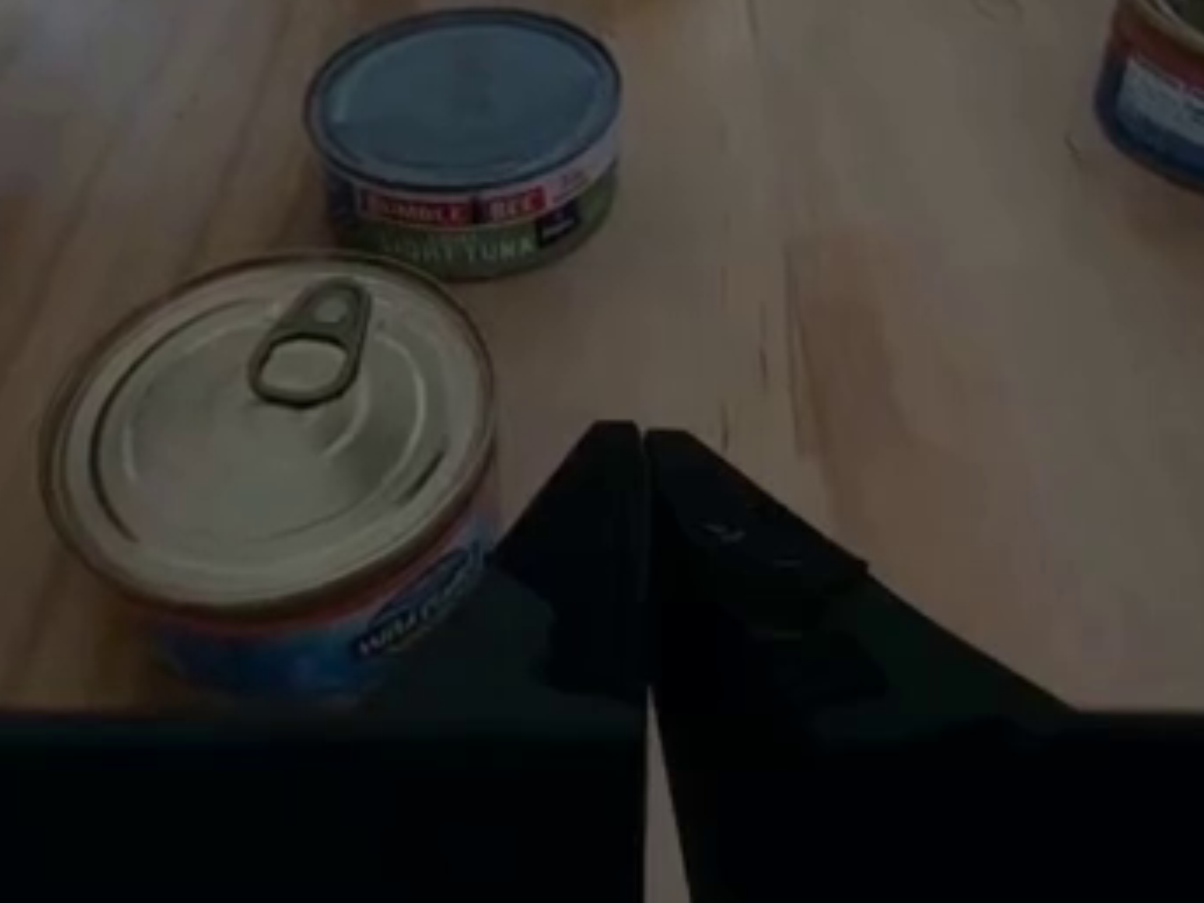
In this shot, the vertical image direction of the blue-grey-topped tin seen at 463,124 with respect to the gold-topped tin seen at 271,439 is up.
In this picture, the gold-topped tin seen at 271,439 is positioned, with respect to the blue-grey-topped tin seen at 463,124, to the left.
